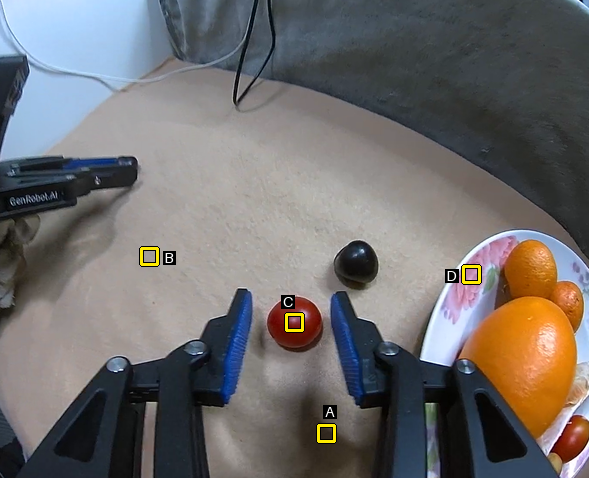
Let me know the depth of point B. 0.156 metres
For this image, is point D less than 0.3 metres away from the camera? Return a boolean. true
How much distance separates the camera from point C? 0.114 metres
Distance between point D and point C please 0.095 metres
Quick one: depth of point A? 0.101 metres
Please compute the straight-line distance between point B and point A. 0.147 metres
